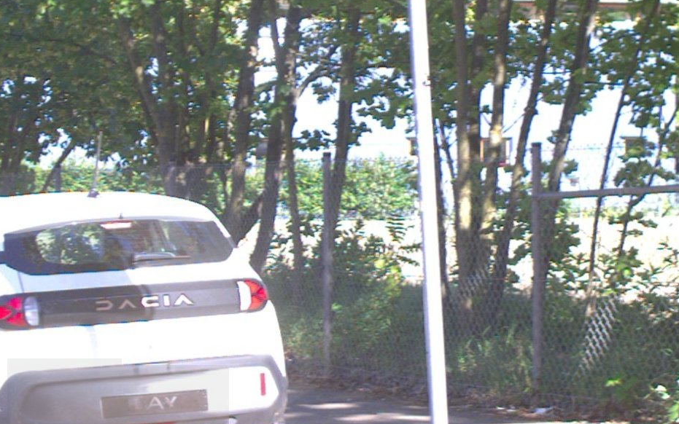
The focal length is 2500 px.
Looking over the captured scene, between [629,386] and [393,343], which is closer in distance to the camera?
[629,386]

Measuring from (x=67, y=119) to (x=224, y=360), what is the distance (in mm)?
16530

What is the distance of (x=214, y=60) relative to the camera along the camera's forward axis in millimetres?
21947

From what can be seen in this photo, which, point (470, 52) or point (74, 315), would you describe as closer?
point (74, 315)

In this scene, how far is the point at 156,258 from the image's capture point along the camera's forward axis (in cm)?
1264

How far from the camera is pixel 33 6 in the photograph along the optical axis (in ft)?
84.2

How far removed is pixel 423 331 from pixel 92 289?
716 centimetres

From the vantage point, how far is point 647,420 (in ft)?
44.8

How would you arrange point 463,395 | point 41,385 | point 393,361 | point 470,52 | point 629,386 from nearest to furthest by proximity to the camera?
1. point 41,385
2. point 629,386
3. point 463,395
4. point 393,361
5. point 470,52

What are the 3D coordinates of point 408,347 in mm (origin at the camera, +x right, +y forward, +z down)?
(503, 18307, 981)

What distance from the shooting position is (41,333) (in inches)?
448

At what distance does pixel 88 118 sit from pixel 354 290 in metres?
8.98

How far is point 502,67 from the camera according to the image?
1905cm

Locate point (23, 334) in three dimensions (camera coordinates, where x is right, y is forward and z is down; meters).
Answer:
(-1.47, 11.61, 0.57)

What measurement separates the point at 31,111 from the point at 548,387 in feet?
41.2

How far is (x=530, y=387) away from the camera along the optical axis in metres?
15.4

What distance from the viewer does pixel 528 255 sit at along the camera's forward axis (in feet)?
59.6

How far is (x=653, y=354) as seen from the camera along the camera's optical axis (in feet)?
50.7

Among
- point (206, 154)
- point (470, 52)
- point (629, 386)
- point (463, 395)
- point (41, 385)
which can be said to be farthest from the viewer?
point (206, 154)

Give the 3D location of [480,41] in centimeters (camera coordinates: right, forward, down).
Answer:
(110, 1938, -131)

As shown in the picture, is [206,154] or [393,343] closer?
[393,343]

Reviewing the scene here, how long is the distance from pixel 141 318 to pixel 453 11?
8.59m

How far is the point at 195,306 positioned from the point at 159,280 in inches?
8.0
